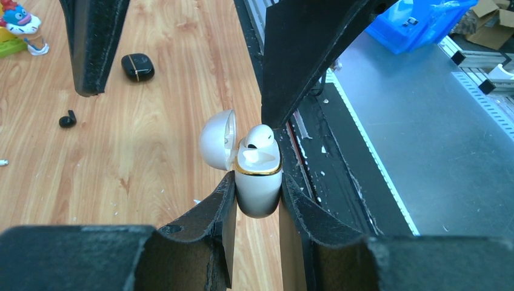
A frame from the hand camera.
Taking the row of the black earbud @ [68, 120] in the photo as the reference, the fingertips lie below it.
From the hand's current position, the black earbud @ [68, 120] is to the left.
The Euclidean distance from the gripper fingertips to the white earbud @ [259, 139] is 24mm.
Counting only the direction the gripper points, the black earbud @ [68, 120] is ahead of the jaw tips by 157mm.
